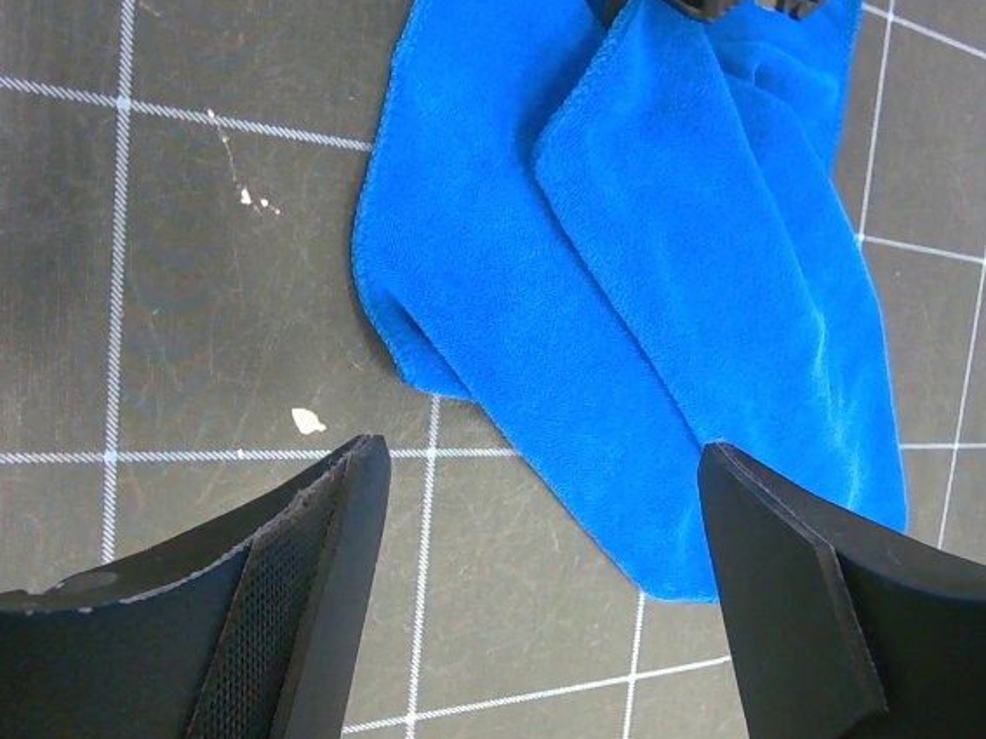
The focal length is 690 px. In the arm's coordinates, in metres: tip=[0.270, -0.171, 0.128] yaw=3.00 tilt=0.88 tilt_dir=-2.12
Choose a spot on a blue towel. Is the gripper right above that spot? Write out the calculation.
Blue towel: at (597, 206)
Going straight down, the gripper lands at: (407, 396)
Offset right in the image ≈ 0.064 m
Offset up in the image ≈ 0.071 m
Image right, in the arm's axes = (cos(yaw), sin(yaw)) = (cos(3.00), sin(3.00)) = (-0.990, 0.141)
Image up, in the arm's axes = (-sin(yaw), cos(yaw)) = (-0.141, -0.990)
Move = offset right × image right + offset up × image up = 0.064 × (-0.990, 0.141) + 0.071 × (-0.141, -0.990) = (-0.073, -0.061) m
Goal = tip + move = (0.270, -0.171) + (-0.073, -0.061) = (0.197, -0.232) m
Distance to move = √((-0.073)² + (-0.061)²) = 0.095 m
Lined up (within 0.02 m)? 0.095 ≥ 0.02, so no
